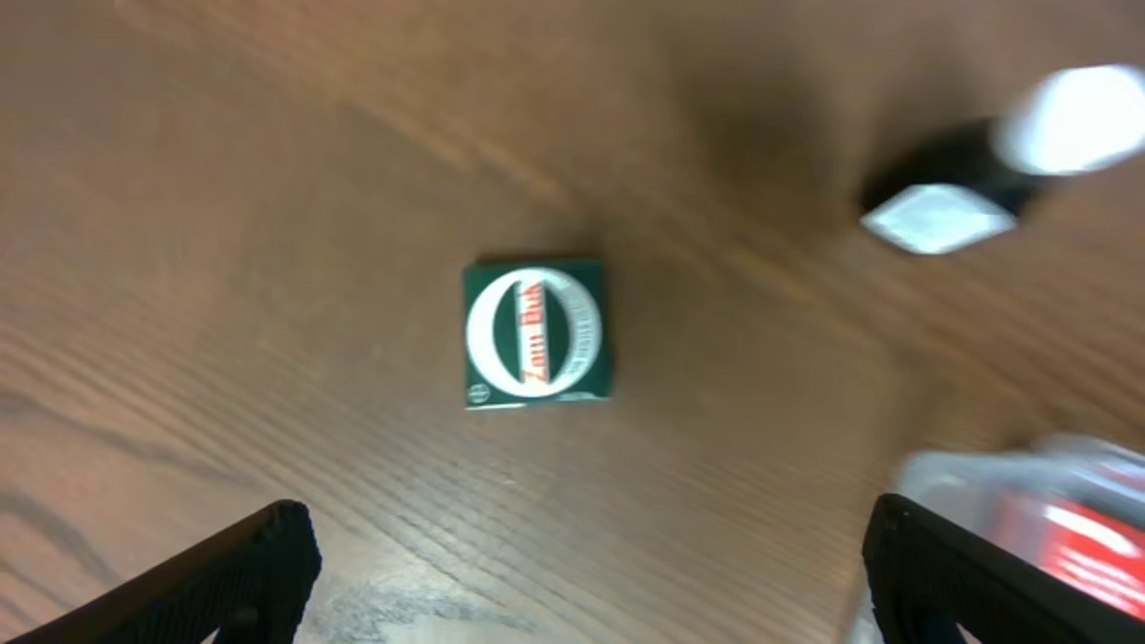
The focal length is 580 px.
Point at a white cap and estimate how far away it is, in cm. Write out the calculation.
Position in the image: (1076, 131)
Opposite edges: (1065, 71), (1074, 172)
Size in the image = √((1074 - 1065)² + (172 - 71)²) = 101 px
Actual size ≈ 3.3 cm
Distance = focal length × actual size / size in the image = 580 × 3.3 / 101 = 19.0 cm
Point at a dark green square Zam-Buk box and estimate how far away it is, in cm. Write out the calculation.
Position in the image: (539, 351)
Opposite edges: (533, 261), (540, 402)
Size in the image = √((540 - 533)² + (402 - 261)²) = 141 px
Actual size ≈ 6.3 cm
Distance = focal length × actual size / size in the image = 580 × 6.3 / 141 = 25.9 cm
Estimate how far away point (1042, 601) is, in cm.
5.7
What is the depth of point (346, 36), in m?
0.300
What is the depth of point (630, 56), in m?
0.302
